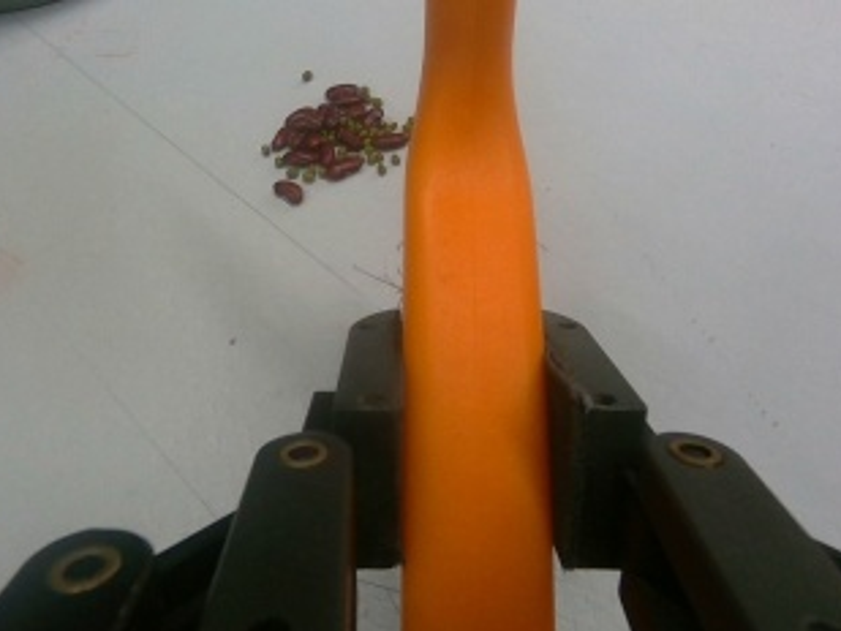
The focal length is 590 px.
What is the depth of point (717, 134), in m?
0.26
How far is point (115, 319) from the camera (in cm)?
23.6
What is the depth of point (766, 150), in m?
0.26
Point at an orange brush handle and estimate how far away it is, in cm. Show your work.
Location: (477, 504)
Opposite edges: (406, 326), (540, 326)
Size in the image = 540 − 406 = 134 px
True size ≈ 2.0 cm
Distance from the camera = focal length × true size ÷ size in the image = 590 × 2.0 ÷ 134 = 8.8 cm
